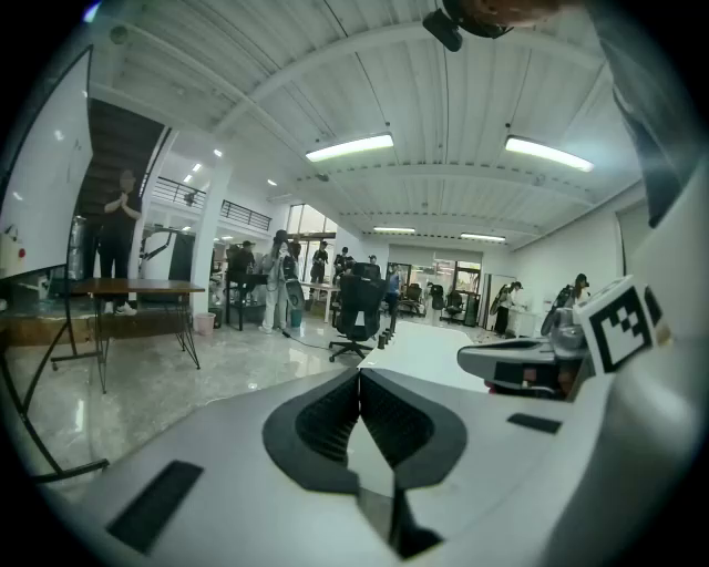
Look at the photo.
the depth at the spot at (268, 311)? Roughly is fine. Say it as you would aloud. Eight feet.
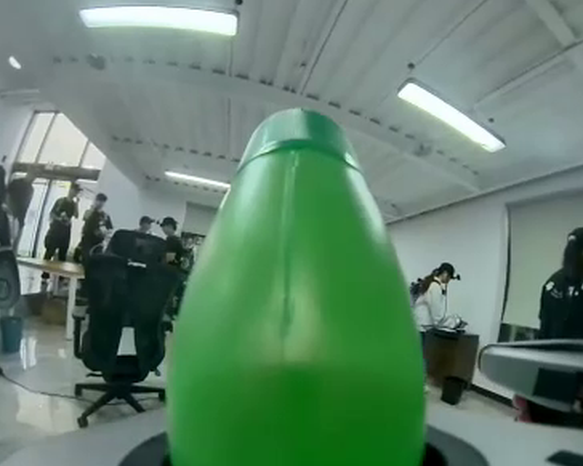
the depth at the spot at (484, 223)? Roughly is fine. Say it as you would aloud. Ten feet.
